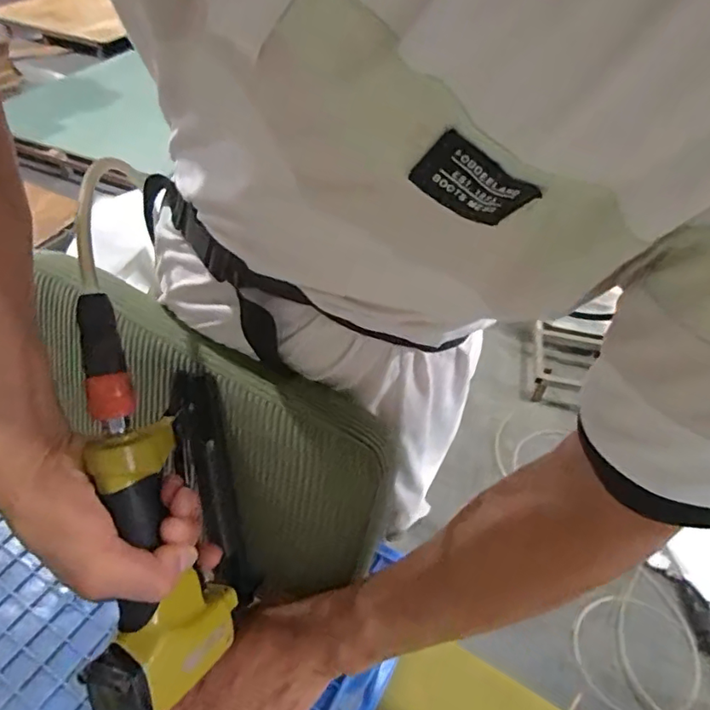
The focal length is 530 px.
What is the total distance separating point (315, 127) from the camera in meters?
0.216

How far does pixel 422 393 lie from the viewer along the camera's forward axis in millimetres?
406

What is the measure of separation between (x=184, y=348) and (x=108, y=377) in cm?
9.7

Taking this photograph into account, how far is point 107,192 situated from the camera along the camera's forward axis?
165.1 cm

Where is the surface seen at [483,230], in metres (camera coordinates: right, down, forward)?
(0.051, -0.049, 0.215)

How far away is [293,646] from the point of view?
1.205ft

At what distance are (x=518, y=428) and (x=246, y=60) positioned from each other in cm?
153.5

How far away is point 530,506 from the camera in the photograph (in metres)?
0.304

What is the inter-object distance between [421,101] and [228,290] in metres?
0.225

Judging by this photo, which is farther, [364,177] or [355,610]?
[355,610]

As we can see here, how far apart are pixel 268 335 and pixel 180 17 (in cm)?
18.2

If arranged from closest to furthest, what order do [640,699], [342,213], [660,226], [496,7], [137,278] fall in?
[496,7]
[660,226]
[342,213]
[640,699]
[137,278]

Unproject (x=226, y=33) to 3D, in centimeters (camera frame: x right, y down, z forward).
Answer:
(-5.3, -13.3, 22.4)

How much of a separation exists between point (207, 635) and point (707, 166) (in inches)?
14.50

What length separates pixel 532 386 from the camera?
5.404ft

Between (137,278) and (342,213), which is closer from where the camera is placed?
(342,213)

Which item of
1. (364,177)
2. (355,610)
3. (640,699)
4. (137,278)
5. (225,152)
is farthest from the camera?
(137,278)

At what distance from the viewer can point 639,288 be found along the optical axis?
22.1cm

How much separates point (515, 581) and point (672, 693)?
46.46 inches

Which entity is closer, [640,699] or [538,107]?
[538,107]

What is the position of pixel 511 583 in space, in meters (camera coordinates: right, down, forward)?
(0.087, 0.128, 0.297)

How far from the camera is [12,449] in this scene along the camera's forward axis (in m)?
0.292

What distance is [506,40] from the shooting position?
0.157 m
